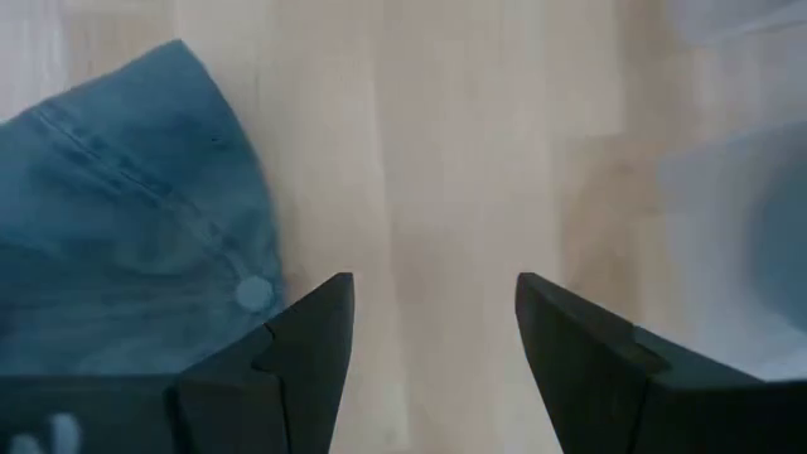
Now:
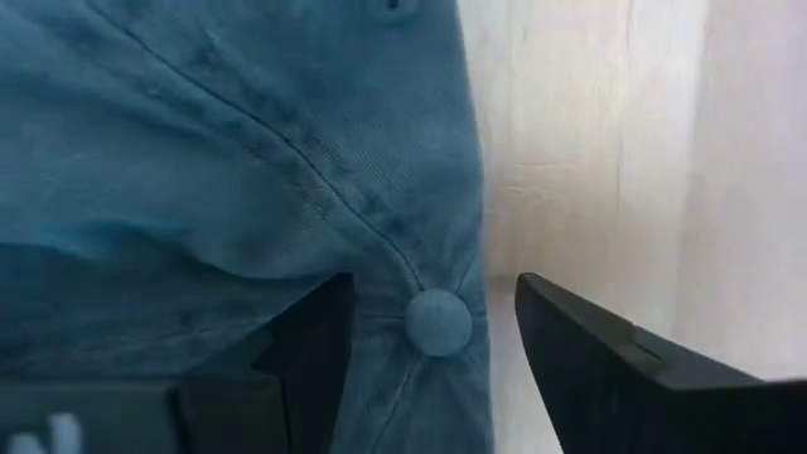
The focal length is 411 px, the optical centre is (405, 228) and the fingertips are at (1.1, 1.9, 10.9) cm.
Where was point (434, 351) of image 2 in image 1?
[254, 309]
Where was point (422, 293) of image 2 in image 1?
[246, 279]
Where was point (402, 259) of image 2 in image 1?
[235, 261]
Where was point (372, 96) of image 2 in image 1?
[210, 179]
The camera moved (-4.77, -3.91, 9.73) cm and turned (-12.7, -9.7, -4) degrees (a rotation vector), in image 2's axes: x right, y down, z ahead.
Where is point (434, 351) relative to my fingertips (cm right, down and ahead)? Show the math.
Match in image 1: (254, 309)
Lens distortion: small
Corrected for the turn = (254, 309) rotated by (12.7, 9.7, 4) degrees = (329, 207)
Shift in y = 207 − 351 = -144 px
Pixels from centre = 207 − 228 = -21 px
Depth = (focal length × move down − pixels from centre × move ahead) / shift = (411 × (-3.91) − (-21) × 9.73) / (-144) = (-1607.01 − (-204.33)) / (-144) = -1402.68 / (-144) = 9.7 cm
Right of the camera = (x − centre x) × depth / focal length = (434 − 405) × 9.7 / 411 = 0.7 cm
Down from the camera = (y − centre y) × depth / focal length = (351 − 228) × 9.7 / 411 = 2.9 cm
Offset = (right, down, depth) − fingertips = (0.7, 2.9, 9.7) − (1.1, 1.9, 10.9) = (-0.4, 1.0, -1.2) cm
Would the fingertips close on that exact spot? yes
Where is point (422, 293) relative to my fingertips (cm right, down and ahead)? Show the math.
Match in image 1: (246, 279)
Lens distortion: small
Corrected for the turn = (246, 279) rotated by (12.7, 9.7, 4) degrees = (322, 179)
Shift in y = 179 − 293 = -114 px
Pixels from centre = 179 − 228 = -49 px
Depth = (focal length × move down − pixels from centre × move ahead) / shift = (411 × (-3.91) − (-49) × 9.73) / (-114) = (-1607.01 − (-476.77)) / (-114) = -1130.24 / (-114) = 9.9 cm
Right of the camera = (x − centre x) × depth / focal length = (422 − 405) × 9.9 / 411 = 0.4 cm
Down from the camera = (y − centre y) × depth / focal length = (293 − 228) × 9.9 / 411 = 1.6 cm
Offset = (right, down, depth) − fingertips = (0.4, 1.6, 9.9) − (1.1, 1.9, 10.9) = (-0.7, -0.3, -1.0) cm
Would the fingertips close on that exact spot? yes
